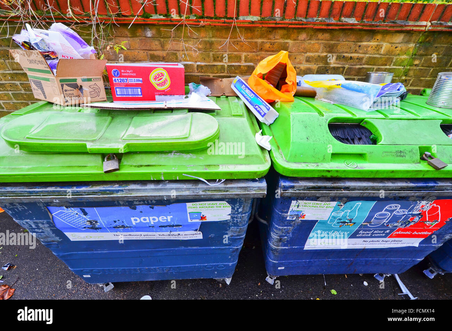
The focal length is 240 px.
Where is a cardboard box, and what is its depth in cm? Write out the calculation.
Position in the image: (65, 80)
Opposite edges: (9, 52), (104, 90)
Apparent span = sqrt((104 - 9)^2 + (90 - 52)^2) = 102 px
True span ≈ 54.7 cm
Depth = focal length * true span / apparent span = 240 * 54.7 / 102 = 128.7 cm
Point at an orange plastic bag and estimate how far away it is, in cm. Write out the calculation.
Position in the image: (268, 87)
Opposite edges: (271, 101), (278, 53)
Apparent span = sqrt((278 - 271)^2 + (101 - 53)^2) = 49 px
True span ≈ 28.2 cm
Depth = focal length * true span / apparent span = 240 * 28.2 / 49 = 138.1 cm
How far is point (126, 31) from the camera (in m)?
1.662
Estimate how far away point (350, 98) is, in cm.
134.7
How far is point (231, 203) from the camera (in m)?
1.099
